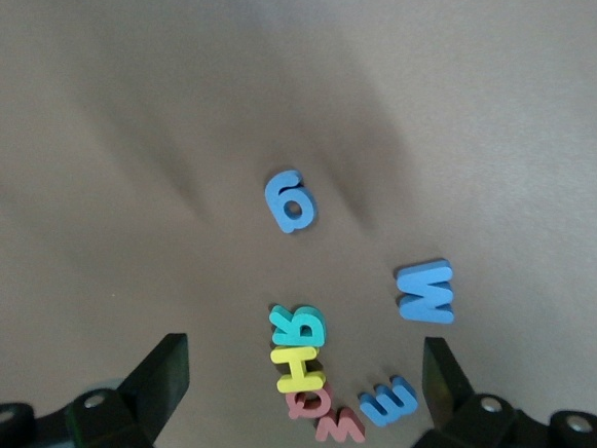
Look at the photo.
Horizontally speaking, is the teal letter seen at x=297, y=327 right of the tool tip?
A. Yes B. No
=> B.
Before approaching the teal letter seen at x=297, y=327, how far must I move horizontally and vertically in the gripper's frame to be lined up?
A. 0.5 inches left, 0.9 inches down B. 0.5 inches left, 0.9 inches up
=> A.
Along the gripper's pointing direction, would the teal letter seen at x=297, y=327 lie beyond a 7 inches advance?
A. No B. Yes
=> A.
